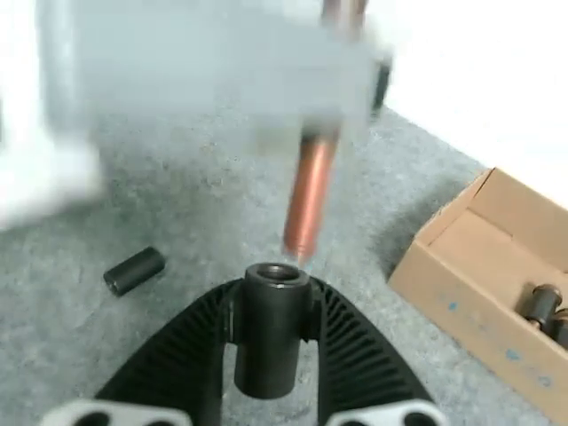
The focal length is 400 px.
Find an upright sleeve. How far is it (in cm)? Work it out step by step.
Pixel: (271, 337)
Opposite edges: (271, 263), (271, 398)
Size in the image = 398 − 263 = 135 px
Real size ≈ 4.1 cm
Distance = focal length × real size / size in the image = 400 × 4.1 / 135 = 12.1 cm
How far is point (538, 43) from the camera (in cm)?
37.6
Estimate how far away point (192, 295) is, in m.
0.258
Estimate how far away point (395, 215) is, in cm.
36.0
